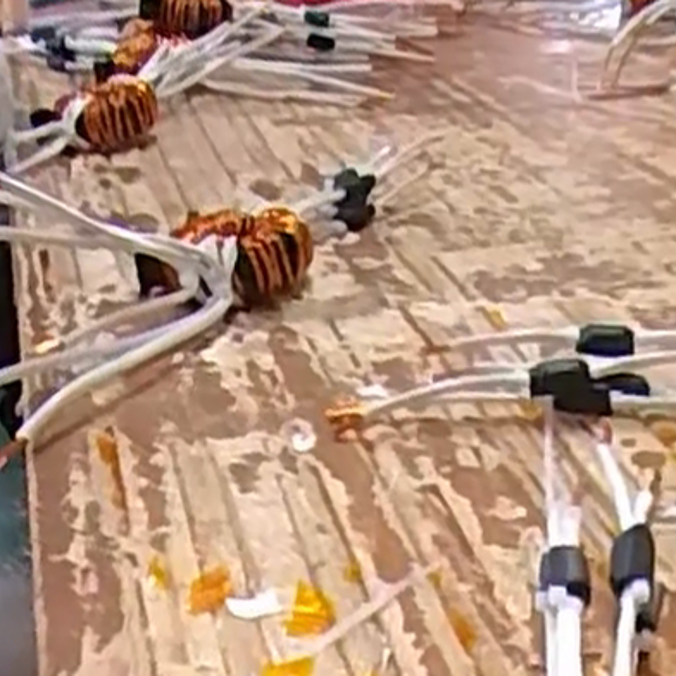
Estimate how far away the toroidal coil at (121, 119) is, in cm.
111.0
